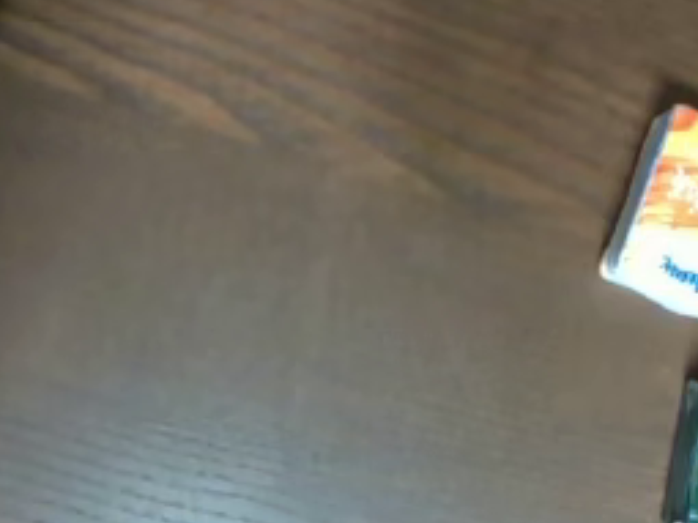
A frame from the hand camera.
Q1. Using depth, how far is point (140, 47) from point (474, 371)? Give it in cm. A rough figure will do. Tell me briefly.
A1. The estimated distance from point (474, 371) to point (140, 47) is 18cm.

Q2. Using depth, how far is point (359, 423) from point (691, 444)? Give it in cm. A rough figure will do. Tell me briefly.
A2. The estimated distance from point (691, 444) to point (359, 423) is 13cm.

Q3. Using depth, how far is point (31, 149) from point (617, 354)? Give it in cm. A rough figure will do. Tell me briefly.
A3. The estimated distance from point (617, 354) to point (31, 149) is 24cm.

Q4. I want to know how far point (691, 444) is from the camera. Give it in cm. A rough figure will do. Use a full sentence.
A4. From the look of it, point (691, 444) is 33cm from the camera.

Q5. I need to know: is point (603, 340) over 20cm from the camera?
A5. Yes

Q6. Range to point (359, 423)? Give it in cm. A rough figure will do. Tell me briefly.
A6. In camera coordinates, point (359, 423) has a depth of 35cm.

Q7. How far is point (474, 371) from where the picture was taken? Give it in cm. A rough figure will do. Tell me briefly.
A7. Point (474, 371) appears at a camera distance of 35cm.

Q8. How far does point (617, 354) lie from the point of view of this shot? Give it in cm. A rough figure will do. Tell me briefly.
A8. The distance between the lens and point (617, 354) is 35cm.

